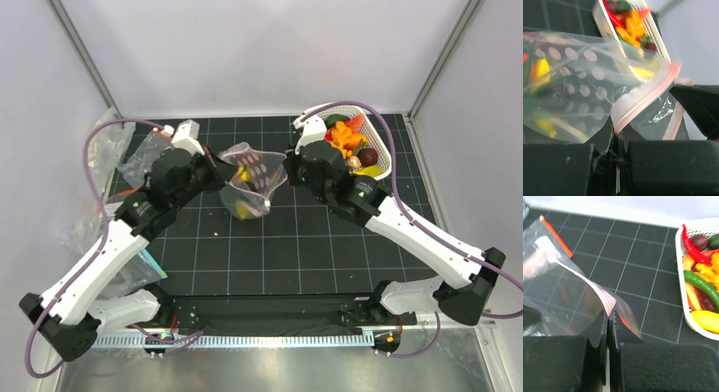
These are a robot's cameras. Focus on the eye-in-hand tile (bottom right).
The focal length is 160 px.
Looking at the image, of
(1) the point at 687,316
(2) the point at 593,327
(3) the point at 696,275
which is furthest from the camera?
(3) the point at 696,275

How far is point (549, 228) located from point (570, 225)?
3.32 inches

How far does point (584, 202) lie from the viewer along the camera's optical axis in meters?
0.642

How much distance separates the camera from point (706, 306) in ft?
1.456

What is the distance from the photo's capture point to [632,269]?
1.792 feet

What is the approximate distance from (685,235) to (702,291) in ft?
0.571

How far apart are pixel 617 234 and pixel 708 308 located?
1.318 ft

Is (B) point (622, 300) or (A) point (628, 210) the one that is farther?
(A) point (628, 210)

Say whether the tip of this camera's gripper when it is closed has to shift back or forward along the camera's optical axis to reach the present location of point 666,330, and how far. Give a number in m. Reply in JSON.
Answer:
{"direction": "forward", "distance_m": 0.313}

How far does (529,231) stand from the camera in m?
0.629

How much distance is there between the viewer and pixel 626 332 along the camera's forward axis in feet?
0.293

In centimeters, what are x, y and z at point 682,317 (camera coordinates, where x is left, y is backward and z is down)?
(-17.7, -47.3, 6.7)

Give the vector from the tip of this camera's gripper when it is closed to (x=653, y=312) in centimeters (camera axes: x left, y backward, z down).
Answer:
(-10.8, -33.5, 3.9)

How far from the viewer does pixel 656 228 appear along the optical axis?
1.987ft

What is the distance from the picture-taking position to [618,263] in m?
0.558

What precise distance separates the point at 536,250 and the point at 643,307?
454 mm

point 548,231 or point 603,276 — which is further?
point 548,231

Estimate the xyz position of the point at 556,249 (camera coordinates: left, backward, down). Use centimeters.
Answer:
(24.4, -58.7, -17.0)

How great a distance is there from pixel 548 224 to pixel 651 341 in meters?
0.590

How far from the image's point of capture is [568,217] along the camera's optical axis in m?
0.667

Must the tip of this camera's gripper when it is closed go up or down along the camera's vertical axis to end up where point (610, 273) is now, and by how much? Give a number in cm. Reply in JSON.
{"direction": "up", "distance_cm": 8.8}

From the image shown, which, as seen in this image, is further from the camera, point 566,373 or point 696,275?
point 696,275

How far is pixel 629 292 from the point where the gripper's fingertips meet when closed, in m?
0.368

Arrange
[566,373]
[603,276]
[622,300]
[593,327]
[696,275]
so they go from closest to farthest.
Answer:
1. [566,373]
2. [593,327]
3. [696,275]
4. [622,300]
5. [603,276]

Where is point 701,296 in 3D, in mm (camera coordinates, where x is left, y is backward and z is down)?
(-223, -454, 7)

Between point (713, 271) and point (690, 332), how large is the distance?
0.184 meters

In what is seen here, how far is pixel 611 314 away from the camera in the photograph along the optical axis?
0.124m
